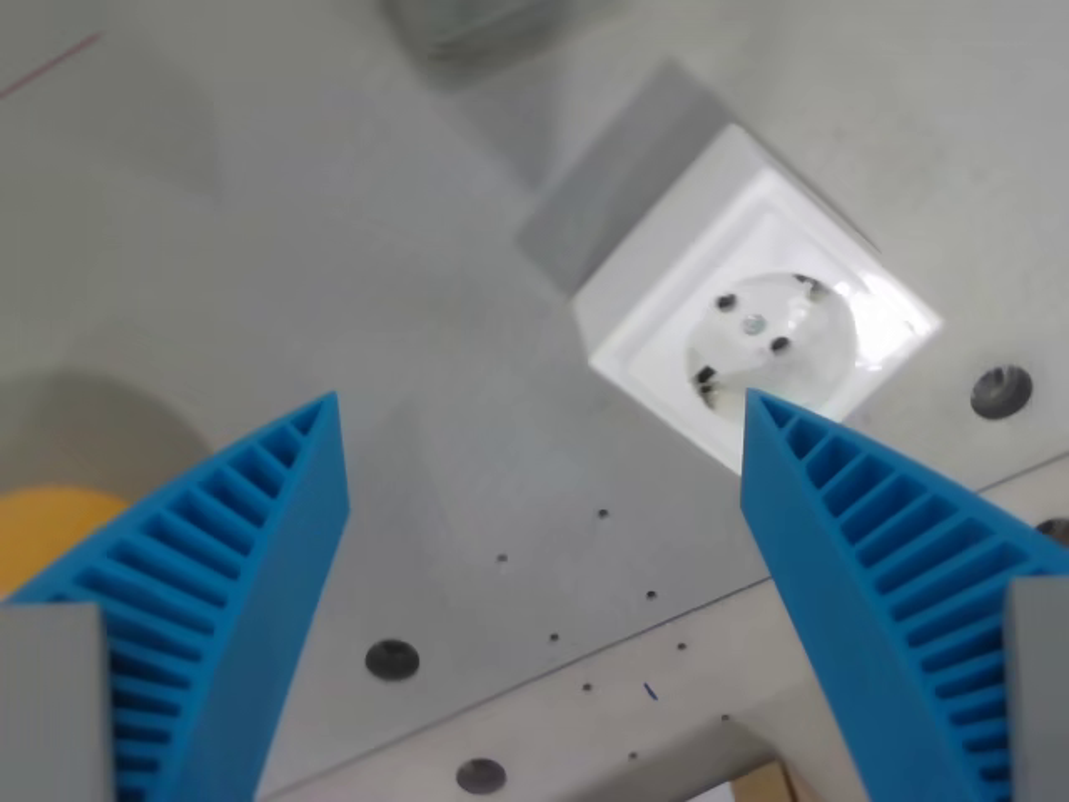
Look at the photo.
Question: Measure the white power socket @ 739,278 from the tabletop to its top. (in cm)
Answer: 5.2

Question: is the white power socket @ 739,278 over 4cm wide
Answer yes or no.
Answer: yes

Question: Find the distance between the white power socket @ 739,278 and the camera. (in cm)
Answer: 23.2

